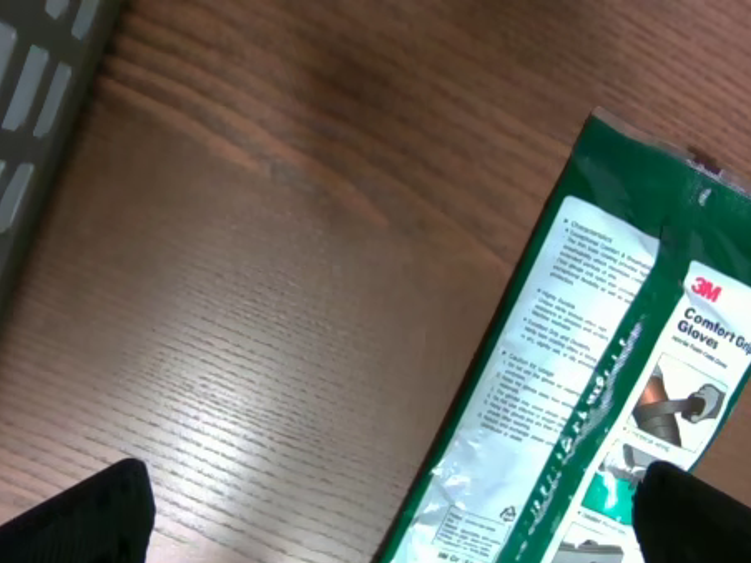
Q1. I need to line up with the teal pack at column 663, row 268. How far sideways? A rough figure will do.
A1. From here, 13 cm to the right.

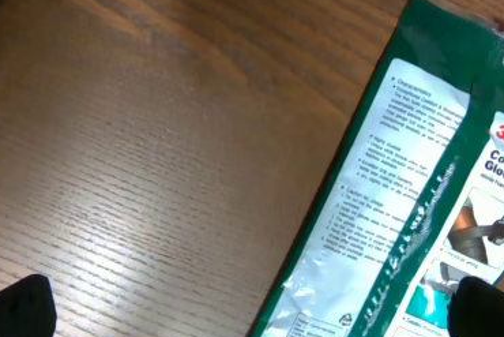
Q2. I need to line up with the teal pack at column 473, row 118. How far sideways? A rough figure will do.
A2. From here, 13 cm to the right.

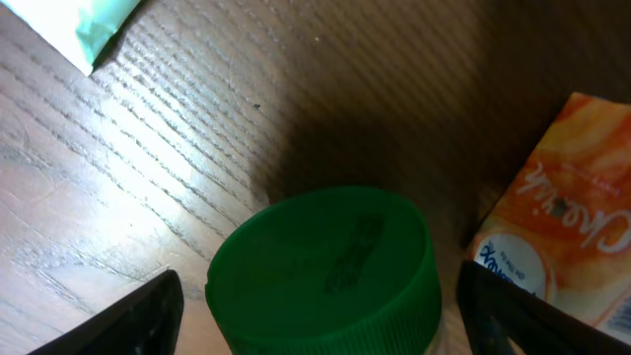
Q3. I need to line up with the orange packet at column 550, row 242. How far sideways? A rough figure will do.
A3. From here, 7 cm to the right.

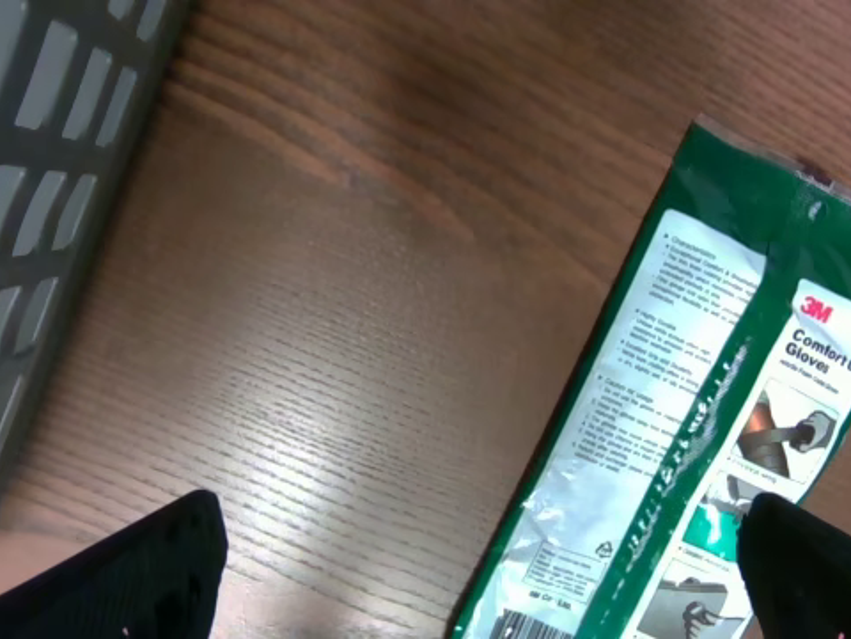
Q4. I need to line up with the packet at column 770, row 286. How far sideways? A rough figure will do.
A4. From here, 13 cm to the right.

